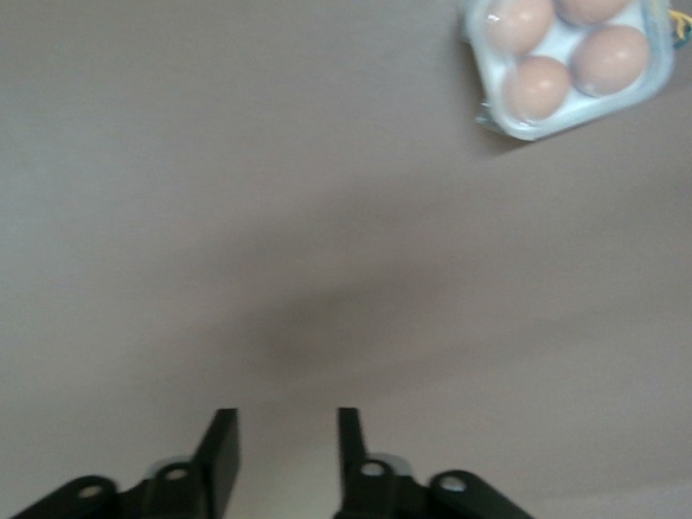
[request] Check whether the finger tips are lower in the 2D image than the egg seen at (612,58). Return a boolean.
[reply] True
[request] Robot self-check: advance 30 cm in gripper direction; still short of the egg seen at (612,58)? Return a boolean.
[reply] False
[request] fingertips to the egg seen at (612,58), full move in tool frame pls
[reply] Right: 18.9 cm, up: 17.4 cm and forward: 12.8 cm
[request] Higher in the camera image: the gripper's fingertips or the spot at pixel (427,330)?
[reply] The spot at pixel (427,330)
